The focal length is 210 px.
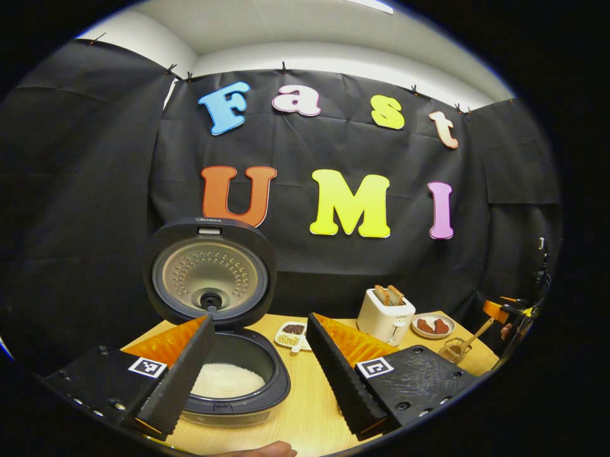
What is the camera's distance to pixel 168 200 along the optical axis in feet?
2.329

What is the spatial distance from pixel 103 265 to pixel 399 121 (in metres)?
1.511

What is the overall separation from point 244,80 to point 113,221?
100.0 centimetres

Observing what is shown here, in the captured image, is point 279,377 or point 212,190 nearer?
point 279,377

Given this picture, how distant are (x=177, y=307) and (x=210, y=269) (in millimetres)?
111

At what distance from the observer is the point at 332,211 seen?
2.642 ft

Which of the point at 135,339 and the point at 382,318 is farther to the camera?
the point at 135,339

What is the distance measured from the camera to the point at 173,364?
0.061m

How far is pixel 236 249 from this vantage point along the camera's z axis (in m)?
0.284

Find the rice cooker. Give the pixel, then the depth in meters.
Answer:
(233, 381), 0.270 meters

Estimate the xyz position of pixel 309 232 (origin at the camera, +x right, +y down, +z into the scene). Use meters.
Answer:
(0.019, 0.018, 0.795)

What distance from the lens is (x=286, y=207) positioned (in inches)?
30.99

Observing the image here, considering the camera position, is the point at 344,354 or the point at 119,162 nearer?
the point at 344,354

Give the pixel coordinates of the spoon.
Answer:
(460, 348)

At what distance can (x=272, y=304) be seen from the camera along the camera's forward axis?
2.540 feet

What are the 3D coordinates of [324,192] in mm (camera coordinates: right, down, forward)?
(81, -163, 805)

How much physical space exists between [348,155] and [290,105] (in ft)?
1.263

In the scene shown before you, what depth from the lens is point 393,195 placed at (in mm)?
820

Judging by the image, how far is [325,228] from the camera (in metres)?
0.800
